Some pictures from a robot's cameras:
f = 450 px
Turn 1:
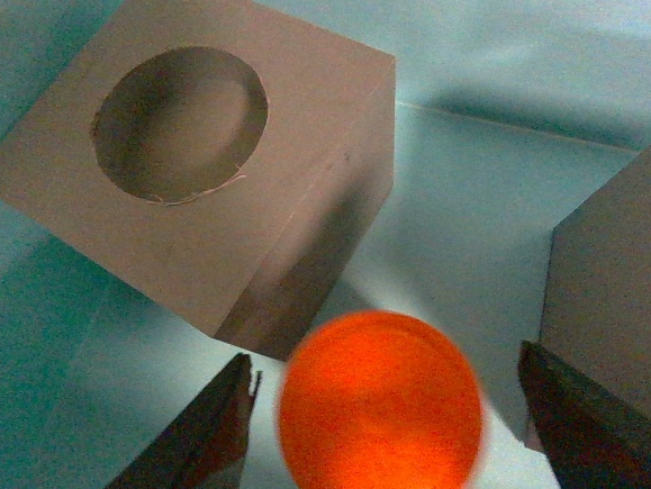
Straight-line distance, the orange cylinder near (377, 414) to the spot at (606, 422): 4.4 cm.
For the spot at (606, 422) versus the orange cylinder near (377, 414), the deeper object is the orange cylinder near (377, 414).
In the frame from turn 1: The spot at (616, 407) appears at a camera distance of 7.5 cm.
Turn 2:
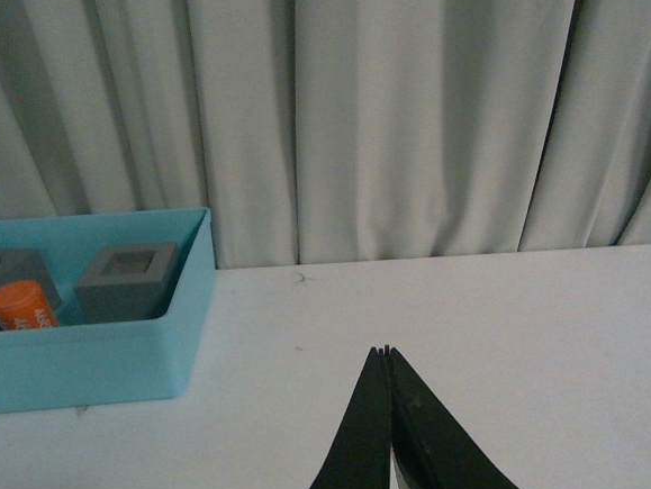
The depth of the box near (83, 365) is 39.9 cm.
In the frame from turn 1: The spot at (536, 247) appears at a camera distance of 18.6 cm.
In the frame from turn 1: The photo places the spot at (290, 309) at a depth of 14.8 cm.
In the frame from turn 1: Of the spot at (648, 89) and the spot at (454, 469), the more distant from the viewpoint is the spot at (648, 89).
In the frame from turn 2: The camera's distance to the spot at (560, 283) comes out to 58.4 cm.
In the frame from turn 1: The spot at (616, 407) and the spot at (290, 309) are 9.6 cm apart.
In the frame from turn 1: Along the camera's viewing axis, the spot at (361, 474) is 9.4 cm out.
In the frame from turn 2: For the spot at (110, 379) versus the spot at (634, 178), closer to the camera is the spot at (110, 379).
